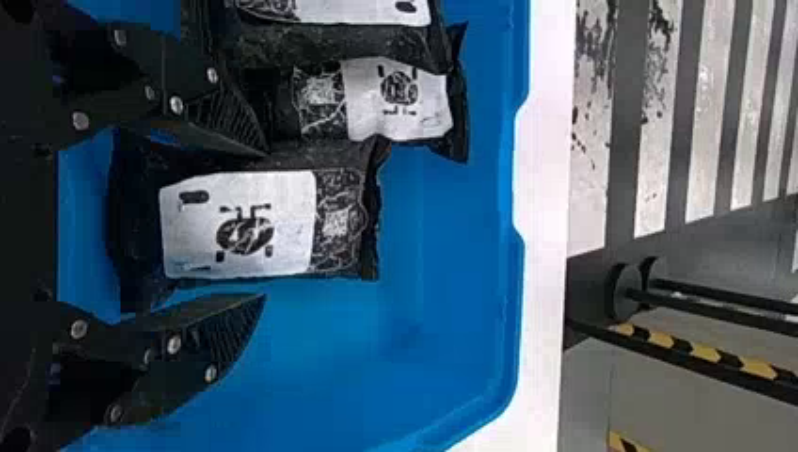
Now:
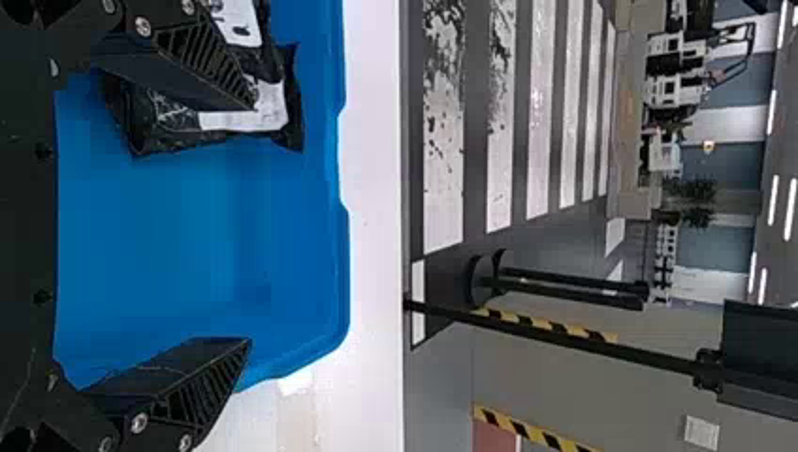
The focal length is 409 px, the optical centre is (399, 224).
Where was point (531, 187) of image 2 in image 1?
[694, 184]
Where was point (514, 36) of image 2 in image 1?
[681, 6]
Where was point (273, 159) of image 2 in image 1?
[430, 168]
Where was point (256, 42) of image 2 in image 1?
[423, 20]
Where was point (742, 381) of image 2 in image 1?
out of view
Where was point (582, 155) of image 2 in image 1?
[766, 145]
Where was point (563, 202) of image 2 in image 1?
[736, 202]
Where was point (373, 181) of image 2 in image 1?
[538, 193]
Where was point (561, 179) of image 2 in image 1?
[734, 175]
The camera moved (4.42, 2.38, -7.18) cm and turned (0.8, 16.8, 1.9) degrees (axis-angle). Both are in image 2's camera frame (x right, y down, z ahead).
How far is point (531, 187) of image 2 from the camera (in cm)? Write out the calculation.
In image 1: (694, 184)
Lens distortion: small
With the camera's turn undone = (694, 184) rotated by (-0.8, -16.8, -1.9) degrees = (539, 189)
Parallax in x = 539 - 531 = 8 px, too small to triangulate
Depth by eye: about 321.4 cm
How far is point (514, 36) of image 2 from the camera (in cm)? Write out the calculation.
In image 1: (681, 6)
Lens distortion: small
With the camera's turn undone = (681, 6) rotated by (-0.8, -16.8, -1.9) degrees = (523, 36)
Parallax in x = 523 - 514 = 9 px, too small to triangulate
Depth by eye: about 268.2 cm
